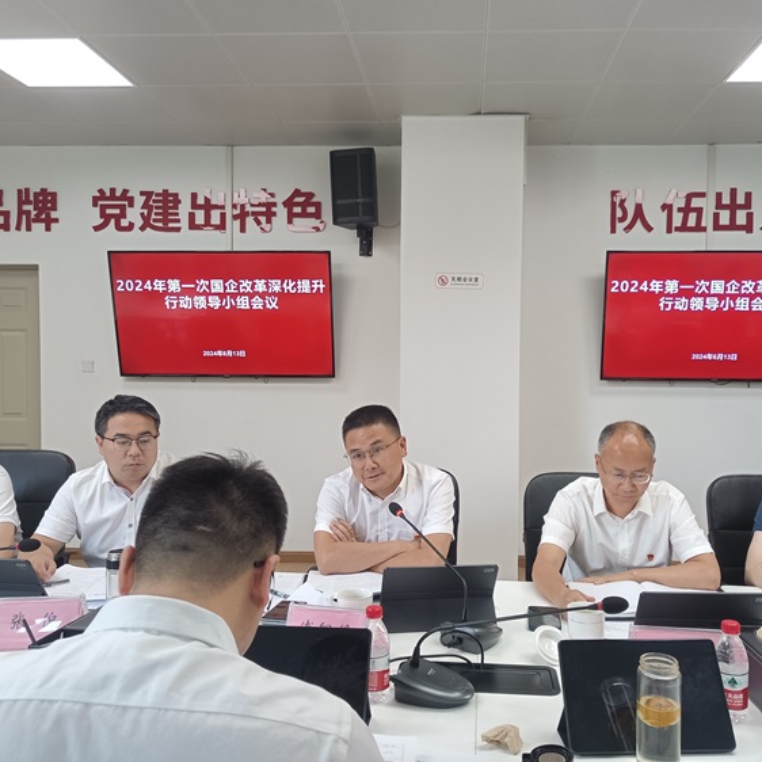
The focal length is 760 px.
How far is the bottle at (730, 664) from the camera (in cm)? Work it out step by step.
Opposite edges: (726, 619), (743, 721)
True size ≈ 19.2 cm
Size in pixels = √((743 - 726)² + (721 - 619)²) = 103 px
Depth = focal length × true size / size in pixels = 760 × 19.2 / 103 = 141.7 cm
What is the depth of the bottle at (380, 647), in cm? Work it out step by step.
Opposite edges: (377, 603), (380, 703)
True size ≈ 19.3 cm
Size in pixels = √((380 - 377)² + (703 - 603)²) = 100 px
Depth = focal length × true size / size in pixels = 760 × 19.3 / 100 = 146.7 cm
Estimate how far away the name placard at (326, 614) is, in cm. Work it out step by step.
Opposite edges: (286, 615), (366, 618)
True size ≈ 17.4 cm
Size in pixels = √((366 - 286)² + (618 - 615)²) = 80 px
Depth = focal length × true size / size in pixels = 760 × 17.4 / 80 = 165.3 cm
